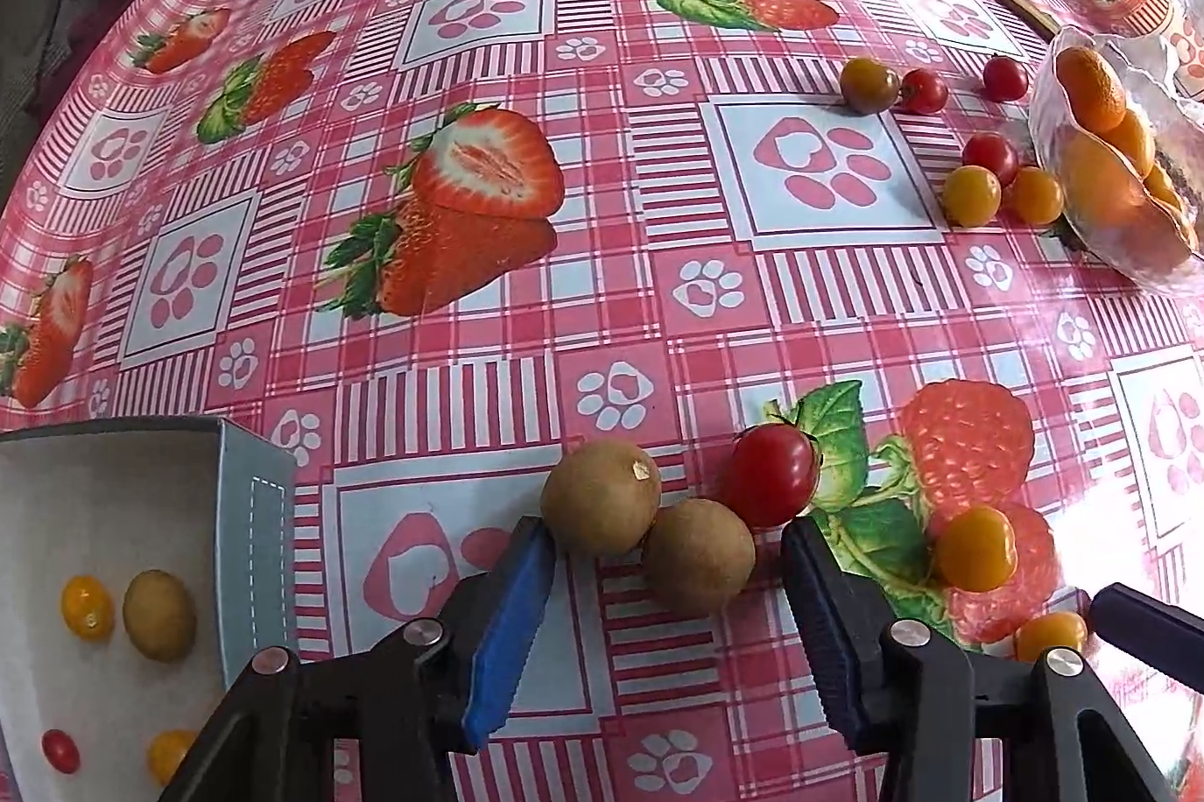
**Question:** Counting objects from the left edge of the photo, would the small brown fruit at [601, 495] be counted before the yellow fruit at [975, 551]?
**Answer:** Yes.

**Question:** Would moving the gripper leftward in the image take it from the small brown fruit at [601, 495] toward the yellow fruit at [975, 551]?
**Answer:** No.

